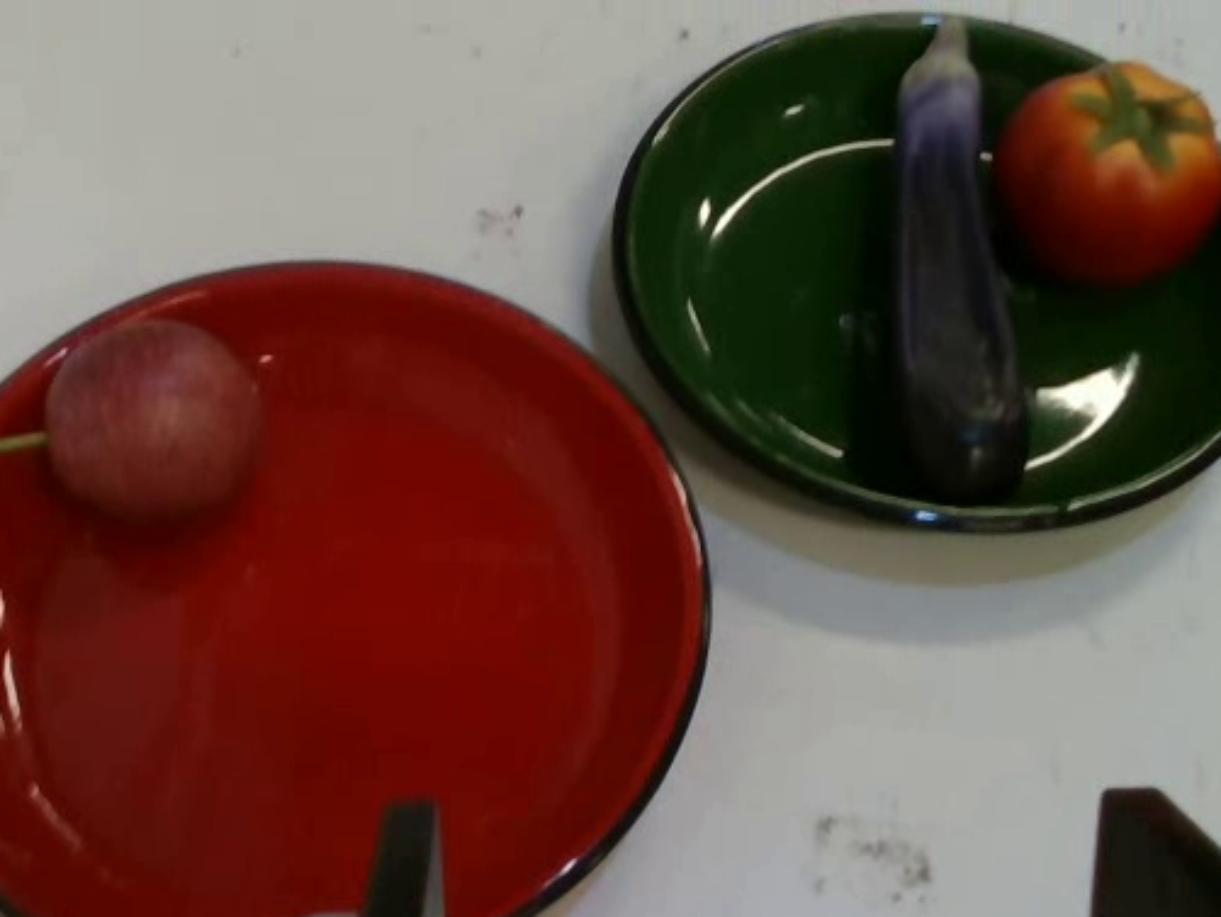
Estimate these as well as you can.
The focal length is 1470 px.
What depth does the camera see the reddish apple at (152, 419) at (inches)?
17.7 inches.
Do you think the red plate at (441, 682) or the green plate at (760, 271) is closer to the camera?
The red plate.
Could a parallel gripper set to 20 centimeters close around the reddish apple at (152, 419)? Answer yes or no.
Yes.
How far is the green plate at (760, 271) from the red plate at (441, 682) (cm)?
20.0 centimeters.
